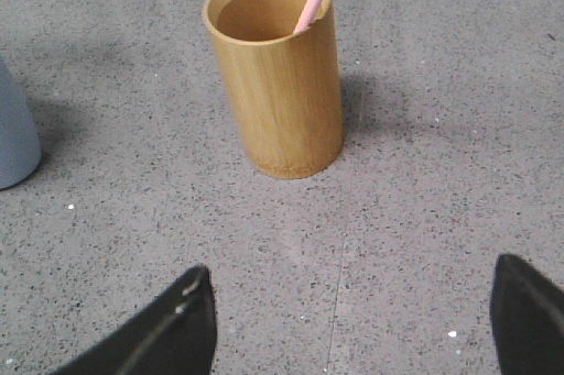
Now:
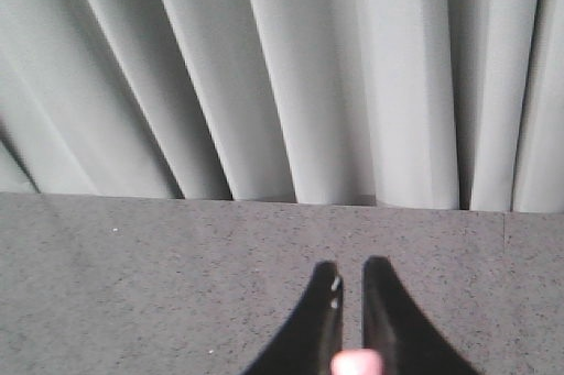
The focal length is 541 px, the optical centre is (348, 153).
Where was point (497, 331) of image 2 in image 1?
[369, 7]
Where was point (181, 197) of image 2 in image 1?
out of view
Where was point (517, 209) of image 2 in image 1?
out of view
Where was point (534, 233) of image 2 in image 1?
out of view
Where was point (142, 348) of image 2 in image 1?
[56, 29]
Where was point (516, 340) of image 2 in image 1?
[383, 11]
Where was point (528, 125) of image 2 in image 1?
out of view
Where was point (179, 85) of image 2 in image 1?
out of view
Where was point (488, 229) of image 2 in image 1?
out of view
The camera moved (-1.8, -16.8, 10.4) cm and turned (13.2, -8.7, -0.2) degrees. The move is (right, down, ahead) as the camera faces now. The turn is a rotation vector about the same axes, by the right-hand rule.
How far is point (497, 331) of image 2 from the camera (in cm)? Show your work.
Same point in image 1: (369, 7)
Lens distortion: small
With the camera's turn undone = (369, 7) rotated by (-13.2, 8.7, 0.2) degrees = (451, 134)
Disparity in y = 134 − 331 = -197 px
Pixels from centre = 134 − 153 = -19 px
Depth = (focal length × move down − pixels from centre × move ahead) / disparity = (541 × (-16.8) − (-19) × 10.4) / (-197) = (-9088.8 − (-197.6)) / (-197) = -8891.2 / (-197) = 45.1 cm
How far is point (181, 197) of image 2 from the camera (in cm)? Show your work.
Same point in image 1: out of view, so can't triangulate
Estimated depth ≈ 68.7 cm
